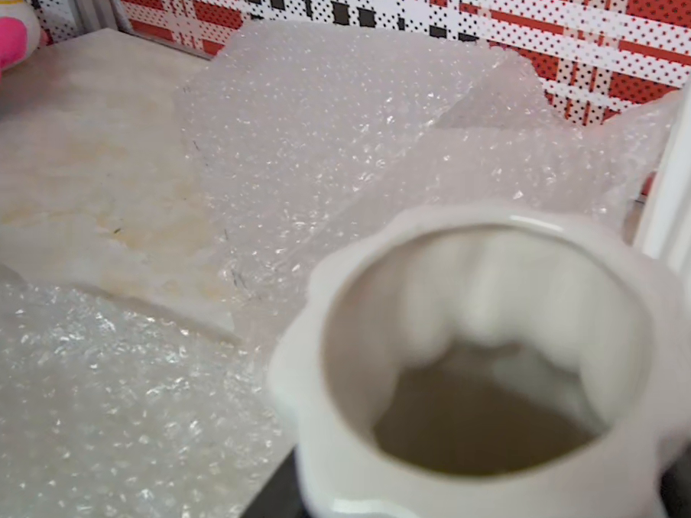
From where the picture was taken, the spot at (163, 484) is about 0.269 metres away.
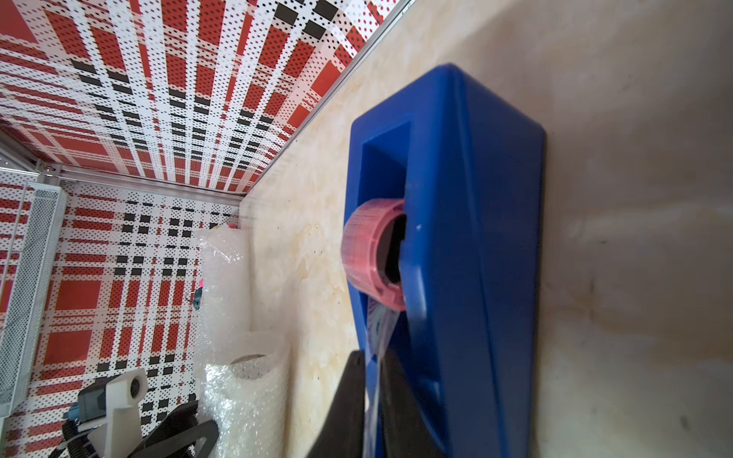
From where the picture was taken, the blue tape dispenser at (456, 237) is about 0.082 metres away.
